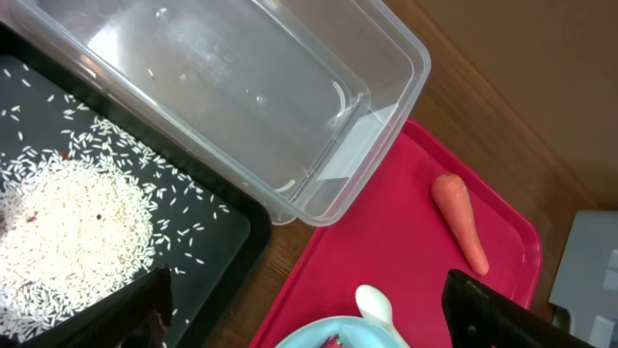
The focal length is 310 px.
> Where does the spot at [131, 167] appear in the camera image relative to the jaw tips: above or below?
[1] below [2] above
[2] above
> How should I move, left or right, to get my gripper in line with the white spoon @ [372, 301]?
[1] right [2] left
[1] right
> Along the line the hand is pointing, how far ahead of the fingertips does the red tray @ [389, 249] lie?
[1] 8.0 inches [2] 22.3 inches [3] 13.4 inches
[1] 8.0 inches
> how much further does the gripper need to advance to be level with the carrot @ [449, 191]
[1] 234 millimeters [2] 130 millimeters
[1] 234 millimeters
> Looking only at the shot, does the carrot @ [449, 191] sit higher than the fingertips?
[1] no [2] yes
[2] yes
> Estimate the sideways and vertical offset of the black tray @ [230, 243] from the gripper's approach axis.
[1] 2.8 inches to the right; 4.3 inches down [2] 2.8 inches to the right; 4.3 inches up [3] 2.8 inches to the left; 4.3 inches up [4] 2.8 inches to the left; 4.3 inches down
[4] 2.8 inches to the left; 4.3 inches down
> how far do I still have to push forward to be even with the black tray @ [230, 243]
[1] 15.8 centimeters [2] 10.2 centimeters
[1] 15.8 centimeters
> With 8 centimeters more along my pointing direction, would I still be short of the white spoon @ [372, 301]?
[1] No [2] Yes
[2] Yes
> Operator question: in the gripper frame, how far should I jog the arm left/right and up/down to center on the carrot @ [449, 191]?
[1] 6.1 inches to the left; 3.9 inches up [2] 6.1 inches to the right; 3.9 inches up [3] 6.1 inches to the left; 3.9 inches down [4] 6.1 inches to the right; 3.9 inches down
[4] 6.1 inches to the right; 3.9 inches down
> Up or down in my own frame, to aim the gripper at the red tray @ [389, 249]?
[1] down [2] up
[1] down
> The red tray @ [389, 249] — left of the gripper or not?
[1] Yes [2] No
[2] No
